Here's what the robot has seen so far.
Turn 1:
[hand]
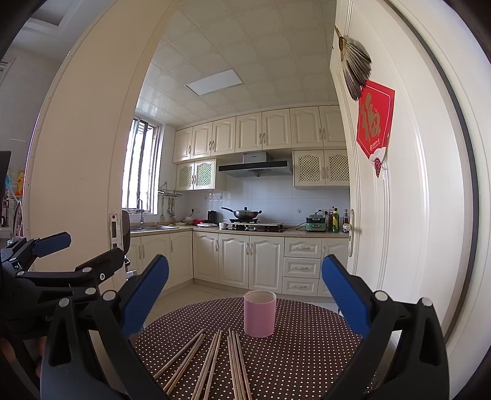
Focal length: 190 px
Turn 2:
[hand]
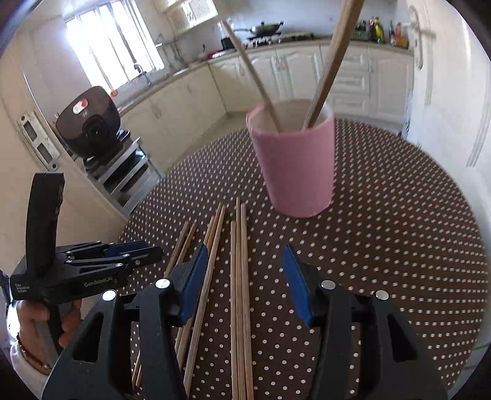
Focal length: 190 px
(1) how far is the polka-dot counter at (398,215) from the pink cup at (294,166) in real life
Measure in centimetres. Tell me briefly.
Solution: Close to 13.4 centimetres.
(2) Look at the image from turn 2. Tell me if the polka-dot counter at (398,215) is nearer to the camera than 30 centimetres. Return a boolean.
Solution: True
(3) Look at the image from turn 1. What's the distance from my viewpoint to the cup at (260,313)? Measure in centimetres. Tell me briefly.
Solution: Estimated at 37.7 centimetres.
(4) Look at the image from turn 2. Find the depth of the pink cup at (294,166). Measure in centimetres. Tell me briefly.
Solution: Around 14.9 centimetres.
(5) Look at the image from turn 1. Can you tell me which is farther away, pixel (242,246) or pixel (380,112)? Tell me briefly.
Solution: Pixel (242,246) is further.
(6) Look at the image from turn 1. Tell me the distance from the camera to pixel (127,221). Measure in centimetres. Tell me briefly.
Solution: Estimated at 85.4 centimetres.
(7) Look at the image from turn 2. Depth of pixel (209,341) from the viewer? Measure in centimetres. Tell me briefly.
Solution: Pixel (209,341) sits about 13.6 centimetres away.
